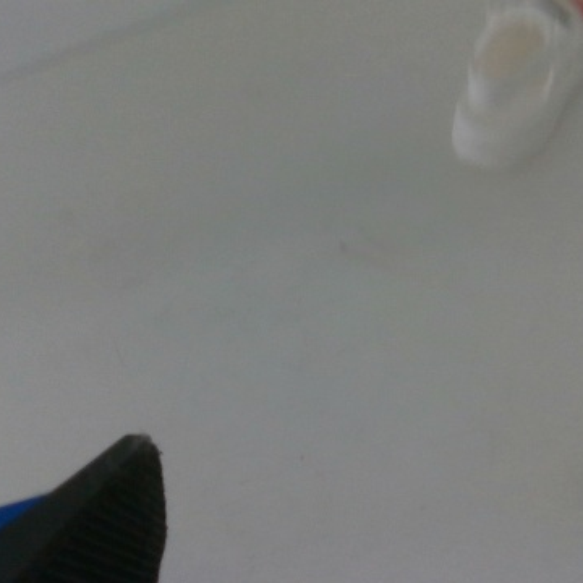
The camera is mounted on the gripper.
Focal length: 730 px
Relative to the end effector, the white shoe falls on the right.
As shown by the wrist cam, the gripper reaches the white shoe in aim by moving up.
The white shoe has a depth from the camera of 34 cm.
